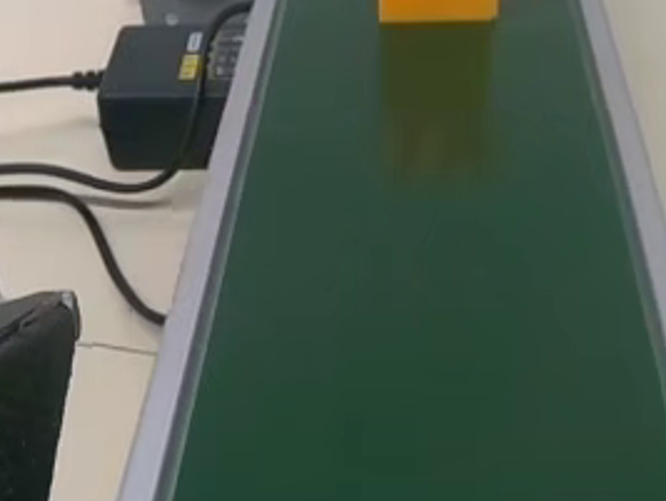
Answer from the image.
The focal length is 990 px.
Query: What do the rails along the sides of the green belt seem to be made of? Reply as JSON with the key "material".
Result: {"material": "metal"}
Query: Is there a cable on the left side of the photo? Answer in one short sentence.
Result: Yes, there are black cables on the left side.
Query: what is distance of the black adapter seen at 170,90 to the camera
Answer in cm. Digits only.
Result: 32.6
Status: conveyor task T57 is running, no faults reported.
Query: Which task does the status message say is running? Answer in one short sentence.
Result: The task running is T57.
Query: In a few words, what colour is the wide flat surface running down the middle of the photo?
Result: Dark green
